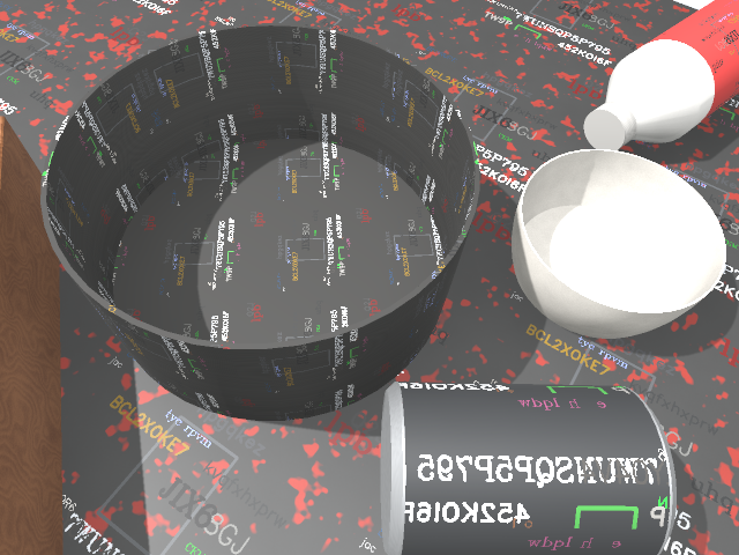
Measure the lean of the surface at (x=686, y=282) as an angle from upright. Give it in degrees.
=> 14
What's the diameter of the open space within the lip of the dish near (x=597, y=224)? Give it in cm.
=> 11.0
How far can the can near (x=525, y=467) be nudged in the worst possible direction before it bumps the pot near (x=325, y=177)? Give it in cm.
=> 1.3
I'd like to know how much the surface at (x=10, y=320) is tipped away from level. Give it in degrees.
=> 90
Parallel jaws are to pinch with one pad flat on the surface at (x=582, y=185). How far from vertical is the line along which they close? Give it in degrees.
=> 78
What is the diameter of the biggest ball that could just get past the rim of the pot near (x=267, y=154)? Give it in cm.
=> 19.8
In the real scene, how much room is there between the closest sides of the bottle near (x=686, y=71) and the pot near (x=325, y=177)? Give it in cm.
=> 11.5
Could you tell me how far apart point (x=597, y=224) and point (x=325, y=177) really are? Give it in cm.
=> 18.0
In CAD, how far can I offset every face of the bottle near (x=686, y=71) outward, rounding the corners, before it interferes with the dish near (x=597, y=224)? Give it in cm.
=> 2.2
